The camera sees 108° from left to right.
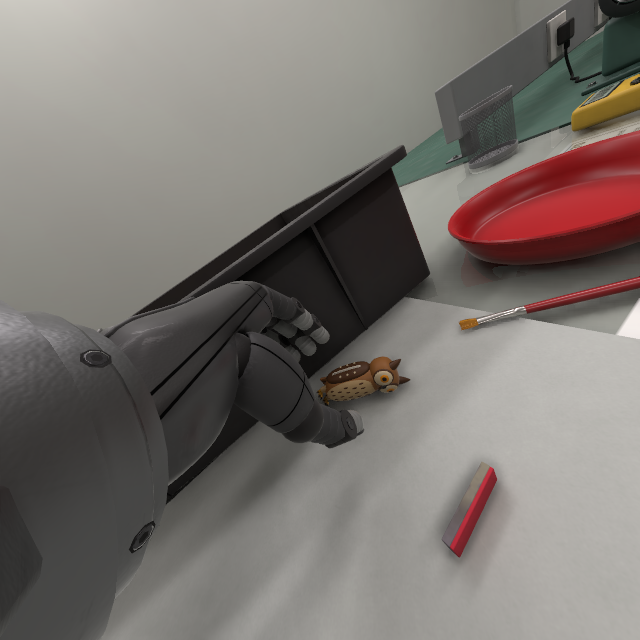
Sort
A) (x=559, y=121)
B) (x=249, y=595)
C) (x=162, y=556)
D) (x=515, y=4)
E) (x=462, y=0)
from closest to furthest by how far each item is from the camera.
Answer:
(x=249, y=595) < (x=162, y=556) < (x=559, y=121) < (x=462, y=0) < (x=515, y=4)

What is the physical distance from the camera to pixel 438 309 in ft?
0.714

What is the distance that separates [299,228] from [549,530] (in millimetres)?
206

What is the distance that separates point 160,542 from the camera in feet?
0.596

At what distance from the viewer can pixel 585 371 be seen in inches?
4.86

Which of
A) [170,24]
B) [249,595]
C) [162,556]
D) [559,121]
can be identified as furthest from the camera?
[170,24]

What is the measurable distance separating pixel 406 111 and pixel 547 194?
4.823 ft

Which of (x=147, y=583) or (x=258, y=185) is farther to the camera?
(x=258, y=185)

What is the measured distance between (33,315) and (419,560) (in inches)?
6.19

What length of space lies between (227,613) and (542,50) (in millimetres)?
1162

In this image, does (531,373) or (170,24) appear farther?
(170,24)

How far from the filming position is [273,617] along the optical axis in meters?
0.114

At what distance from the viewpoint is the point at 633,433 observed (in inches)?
3.89

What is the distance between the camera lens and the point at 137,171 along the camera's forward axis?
829 millimetres

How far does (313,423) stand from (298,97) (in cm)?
139.1

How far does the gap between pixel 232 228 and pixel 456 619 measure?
3.751ft

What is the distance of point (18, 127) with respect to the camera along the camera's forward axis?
687 mm

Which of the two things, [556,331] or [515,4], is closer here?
[556,331]

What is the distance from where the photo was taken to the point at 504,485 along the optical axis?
0.107m

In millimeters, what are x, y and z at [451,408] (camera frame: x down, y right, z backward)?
(56, 83, -145)

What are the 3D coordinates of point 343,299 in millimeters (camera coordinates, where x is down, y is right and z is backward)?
(-20, 23, -225)

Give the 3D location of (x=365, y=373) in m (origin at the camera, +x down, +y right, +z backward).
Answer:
(0.040, 0.034, -0.173)

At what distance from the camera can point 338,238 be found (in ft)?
0.677
